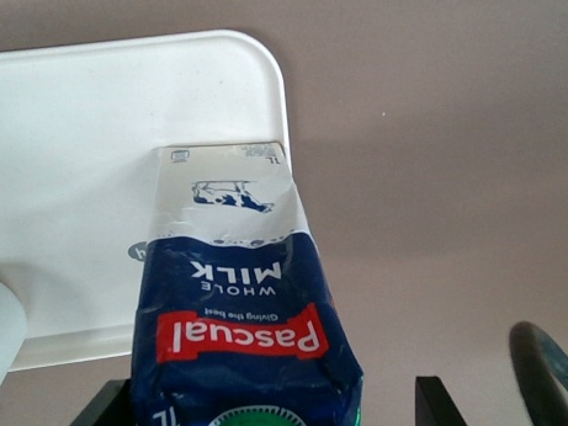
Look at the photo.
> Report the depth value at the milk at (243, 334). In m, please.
0.152 metres
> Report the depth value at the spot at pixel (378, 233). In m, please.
0.351 metres
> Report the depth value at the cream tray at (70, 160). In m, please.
0.300 metres
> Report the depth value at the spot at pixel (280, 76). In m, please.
0.281 metres
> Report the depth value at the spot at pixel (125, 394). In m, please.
0.144 metres
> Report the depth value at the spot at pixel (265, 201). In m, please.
0.231 metres
